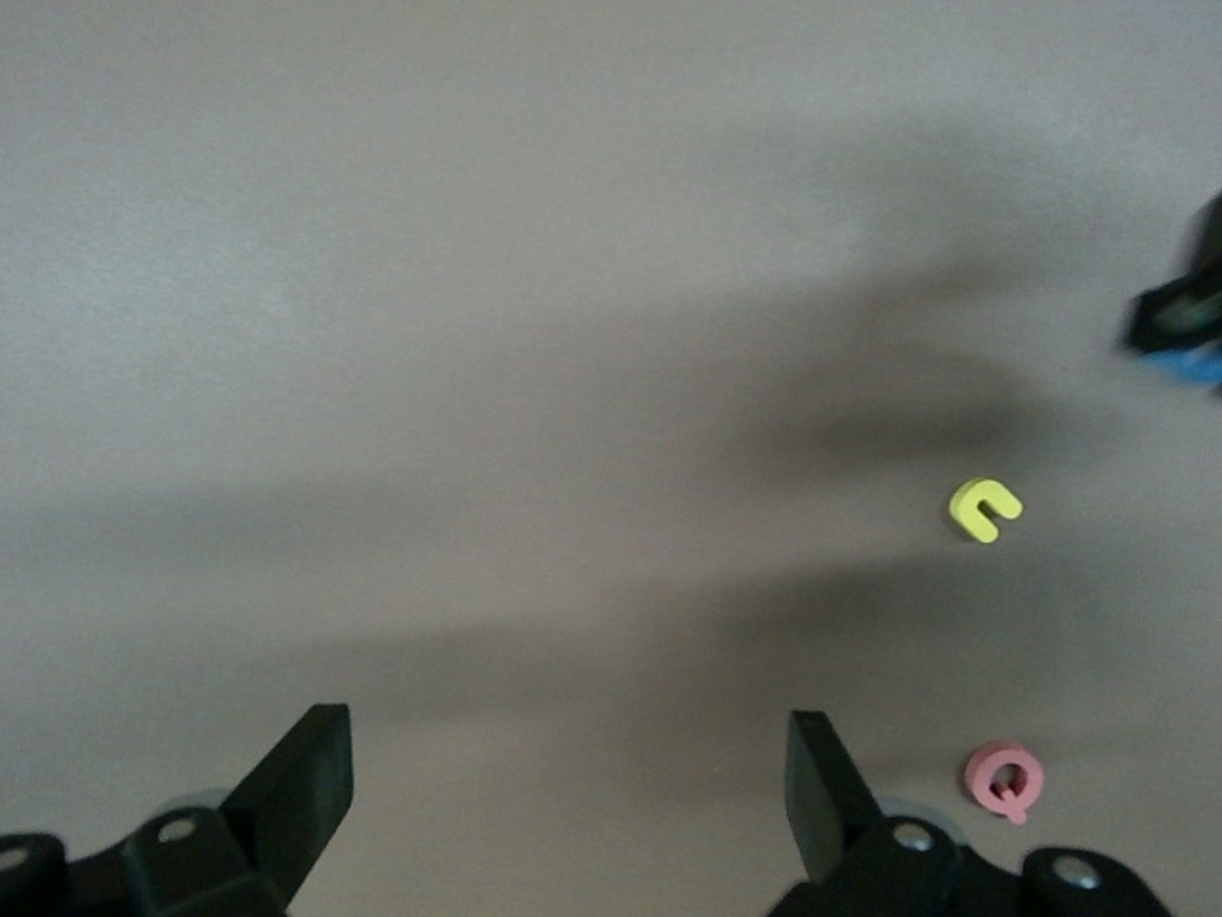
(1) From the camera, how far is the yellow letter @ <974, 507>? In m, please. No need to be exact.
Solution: Around 0.31 metres.
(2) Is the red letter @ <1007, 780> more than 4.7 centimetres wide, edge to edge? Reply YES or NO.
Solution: NO
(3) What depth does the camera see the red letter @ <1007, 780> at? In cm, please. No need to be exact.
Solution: Roughly 34 centimetres from the viewpoint.
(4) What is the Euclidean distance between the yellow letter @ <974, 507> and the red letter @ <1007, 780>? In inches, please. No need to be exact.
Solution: That's roughly 5 inches.
